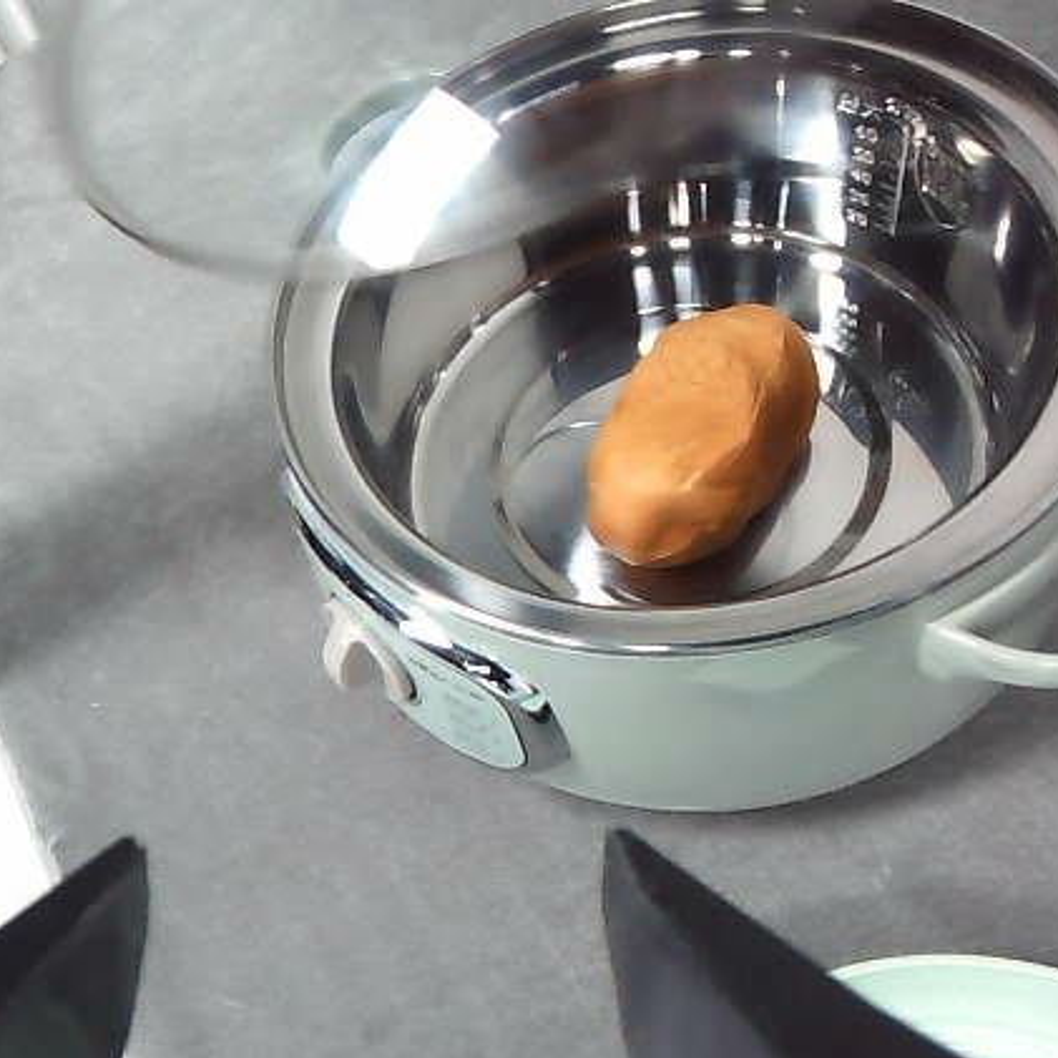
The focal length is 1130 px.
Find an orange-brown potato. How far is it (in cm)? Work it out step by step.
Pixel: (709, 425)
Edges: (633, 563), (773, 310)
Apparent size = √((773 − 633)² + (563 − 310)²) = 289 px
Actual size ≈ 8.9 cm
Depth = focal length × actual size / apparent size = 1130 × 8.9 / 289 = 34.8 cm
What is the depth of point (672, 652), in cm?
27.1
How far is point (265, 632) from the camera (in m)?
0.46
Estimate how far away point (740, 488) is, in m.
0.34
